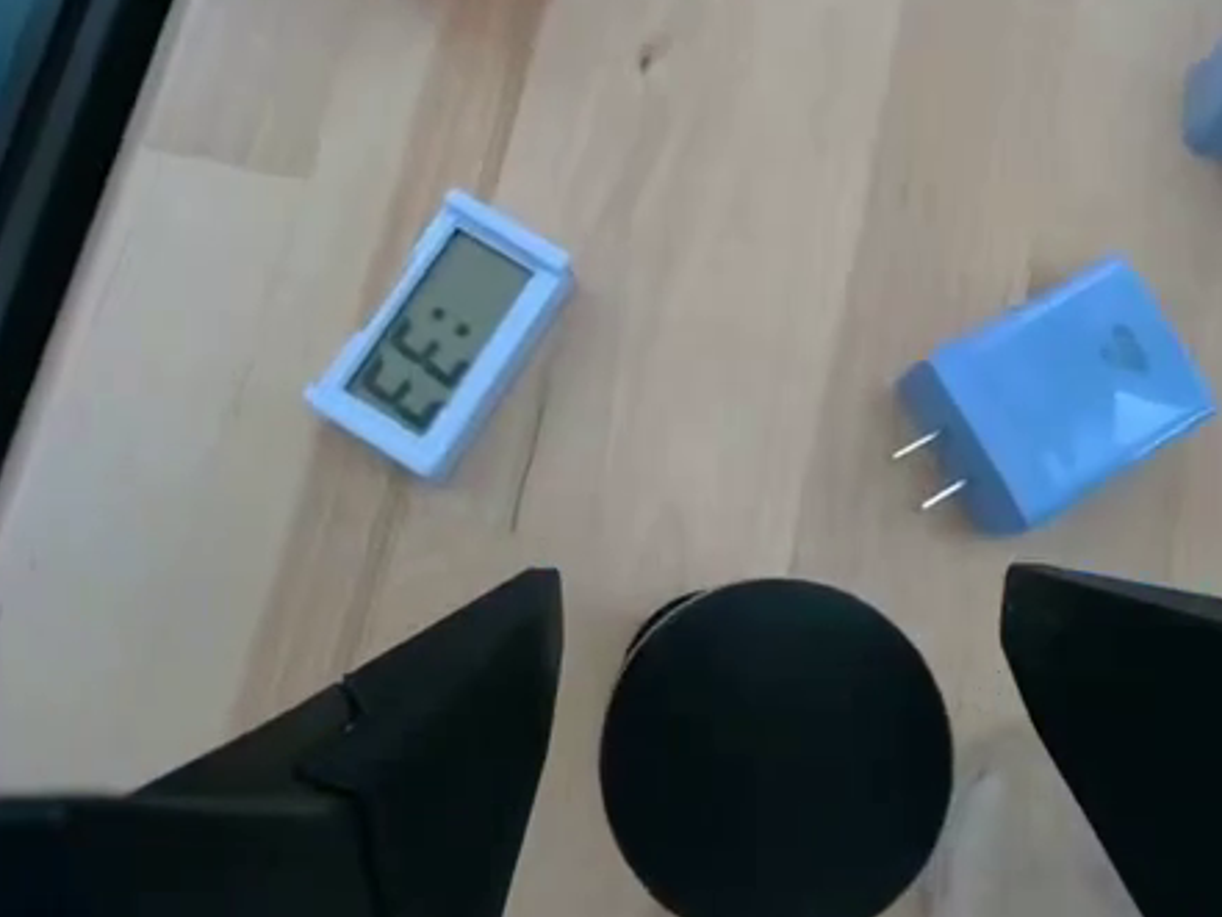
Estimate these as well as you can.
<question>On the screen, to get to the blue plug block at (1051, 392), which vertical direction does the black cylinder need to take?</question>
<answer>up</answer>
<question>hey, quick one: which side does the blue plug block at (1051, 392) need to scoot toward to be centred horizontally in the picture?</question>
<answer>left</answer>
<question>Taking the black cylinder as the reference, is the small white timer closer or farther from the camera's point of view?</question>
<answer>farther</answer>
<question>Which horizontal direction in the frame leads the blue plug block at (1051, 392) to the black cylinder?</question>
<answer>left</answer>
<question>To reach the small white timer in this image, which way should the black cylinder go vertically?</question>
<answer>up</answer>
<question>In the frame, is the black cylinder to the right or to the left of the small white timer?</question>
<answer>right</answer>
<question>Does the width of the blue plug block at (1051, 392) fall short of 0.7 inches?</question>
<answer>no</answer>
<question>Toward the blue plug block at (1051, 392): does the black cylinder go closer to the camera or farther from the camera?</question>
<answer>farther</answer>
